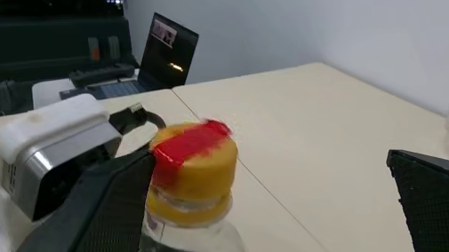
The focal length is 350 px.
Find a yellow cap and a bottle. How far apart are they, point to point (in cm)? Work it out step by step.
Yellow cap: pixel (204, 178), depth ≈ 10.4 cm
Bottle: pixel (186, 198), depth ≈ 10.6 cm
Offset across the image ≈ 0.8 cm
Depth offset = 10.6 - 10.4 = 0.2 cm
Distance = sqrt(offset across the image^2 + depth offset^2) = sqrt(0.8^2 + 0.2^2) = 0.8 cm
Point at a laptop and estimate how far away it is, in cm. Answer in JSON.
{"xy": [171, 43], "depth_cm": 96.2}
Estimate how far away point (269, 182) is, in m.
0.441
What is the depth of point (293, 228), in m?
0.374
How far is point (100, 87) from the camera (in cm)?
102.6
